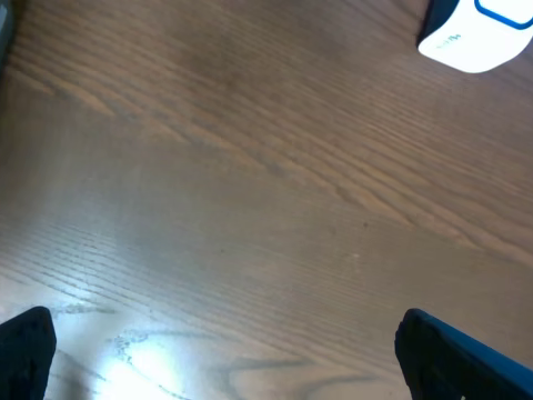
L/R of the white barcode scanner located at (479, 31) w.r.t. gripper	Right.
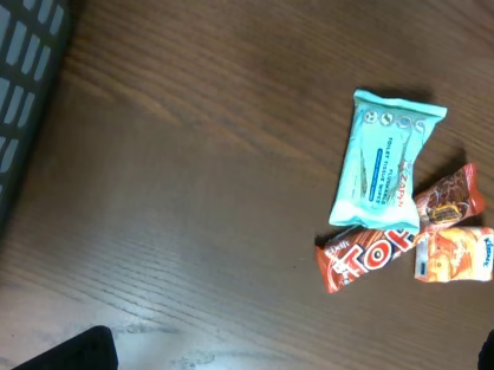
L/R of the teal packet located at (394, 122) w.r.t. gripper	Right.
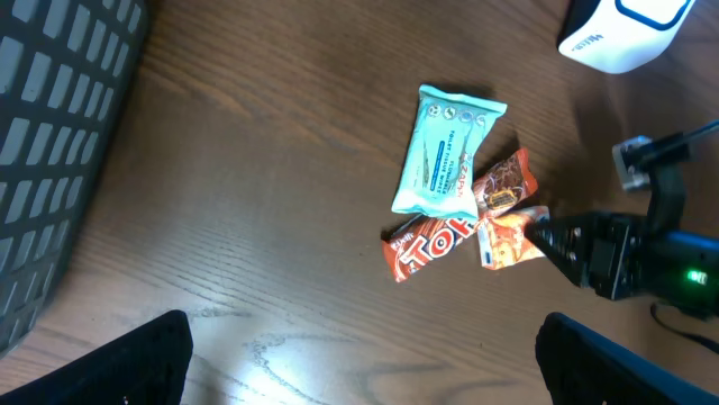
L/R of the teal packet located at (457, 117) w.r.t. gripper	Right.
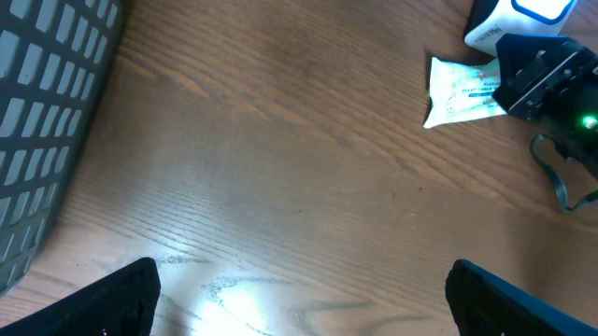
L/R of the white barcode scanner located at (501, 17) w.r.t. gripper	Right.
